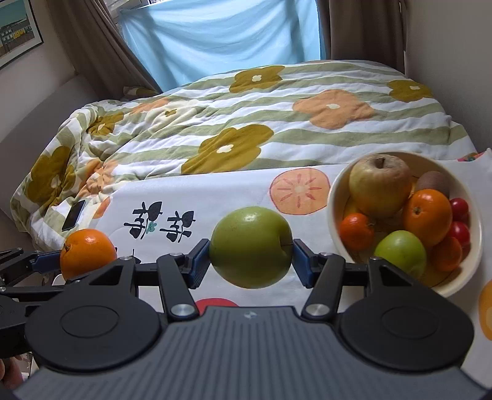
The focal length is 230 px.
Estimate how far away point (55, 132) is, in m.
0.948
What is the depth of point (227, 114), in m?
0.871
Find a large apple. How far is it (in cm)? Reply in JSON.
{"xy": [380, 179], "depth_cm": 19.8}
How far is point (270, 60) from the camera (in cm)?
133.1
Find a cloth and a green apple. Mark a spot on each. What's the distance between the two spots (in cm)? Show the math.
Cloth: at (183, 41), depth ≈ 125.1 cm
Green apple: at (250, 252), depth ≈ 11.3 cm
Offset in the image plane ≈ 110.3 cm
Depth offset = 125.1 - 11.3 = 113.8 cm
Distance = √(offset in the image plane² + depth offset²) = √(110.3² + 113.8²) = 158.5 cm
